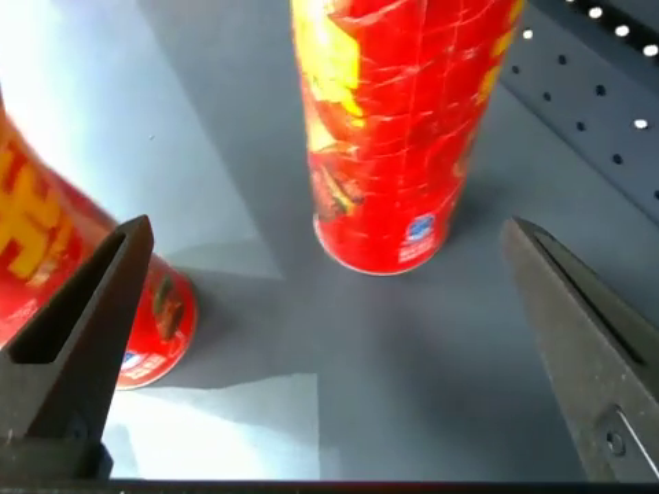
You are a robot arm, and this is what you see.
How far does the camera sit from point (256, 461)? 19.5 cm
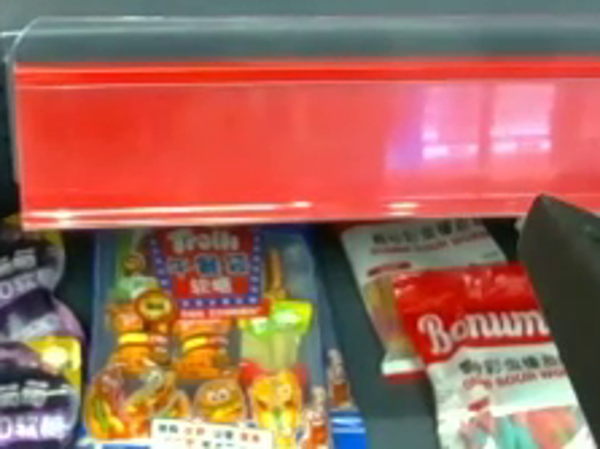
How far does the camera sit from point (577, 100)? 23.0 cm
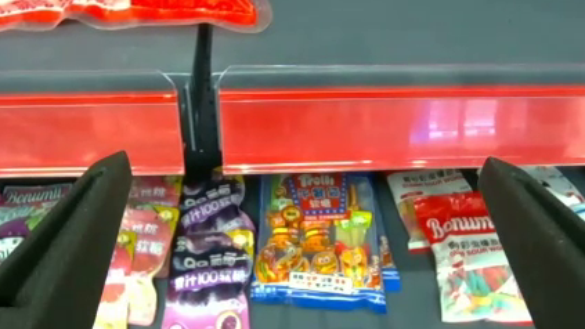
How far does the camera sit from point (260, 130)? 21.4 cm
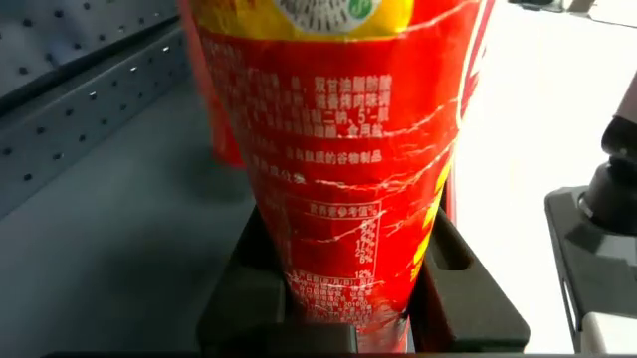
How far does the camera sit from point (126, 97)? 31.2 cm
